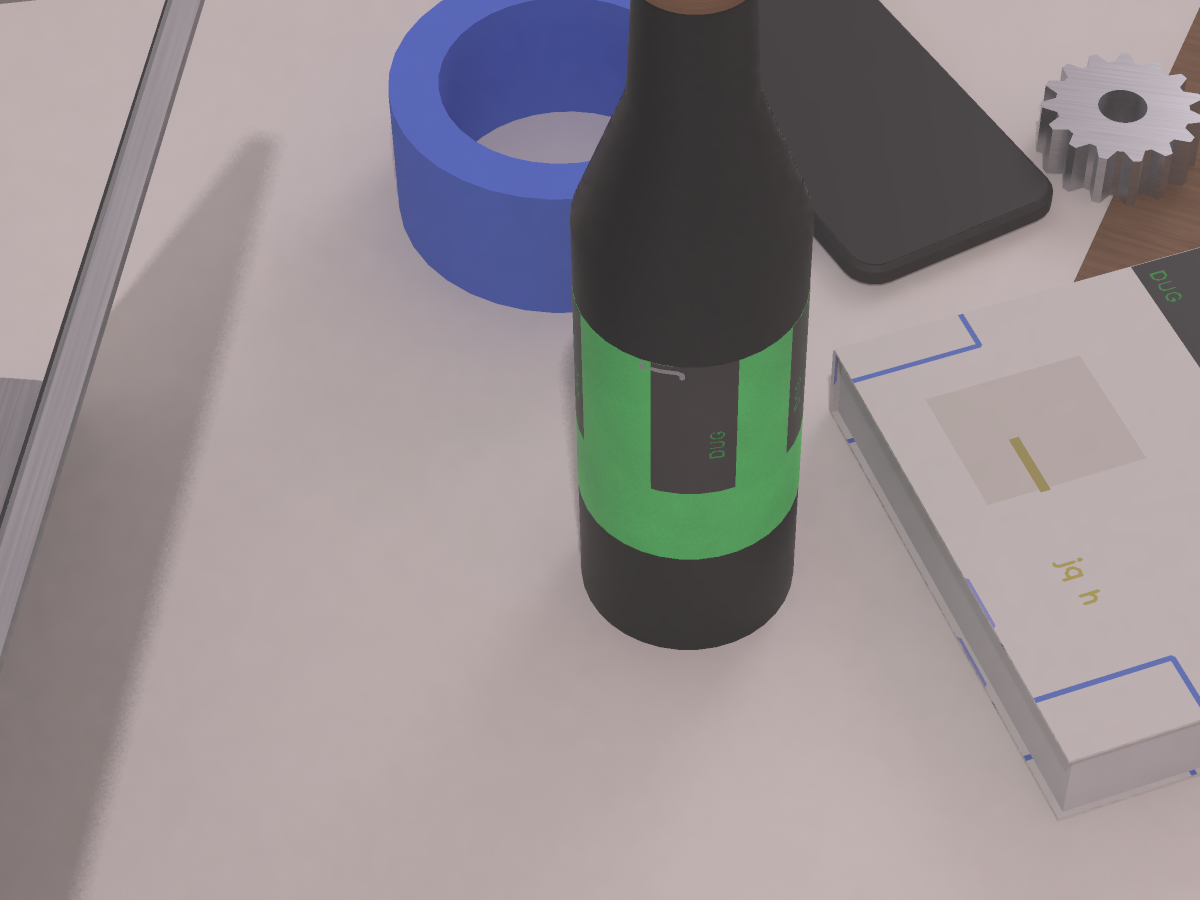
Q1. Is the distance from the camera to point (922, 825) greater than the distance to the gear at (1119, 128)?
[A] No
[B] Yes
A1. [A]

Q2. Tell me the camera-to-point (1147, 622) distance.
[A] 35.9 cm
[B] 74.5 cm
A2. [B]

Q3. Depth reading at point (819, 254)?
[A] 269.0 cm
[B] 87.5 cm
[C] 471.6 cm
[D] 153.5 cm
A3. [B]

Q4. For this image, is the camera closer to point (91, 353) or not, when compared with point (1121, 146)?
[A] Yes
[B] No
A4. [A]

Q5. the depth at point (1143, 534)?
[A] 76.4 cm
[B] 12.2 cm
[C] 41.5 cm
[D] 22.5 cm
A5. [A]

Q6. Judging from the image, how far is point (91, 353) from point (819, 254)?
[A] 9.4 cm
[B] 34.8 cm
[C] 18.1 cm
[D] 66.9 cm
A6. [B]

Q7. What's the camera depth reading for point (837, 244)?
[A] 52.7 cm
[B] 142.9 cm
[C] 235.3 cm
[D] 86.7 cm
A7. [D]

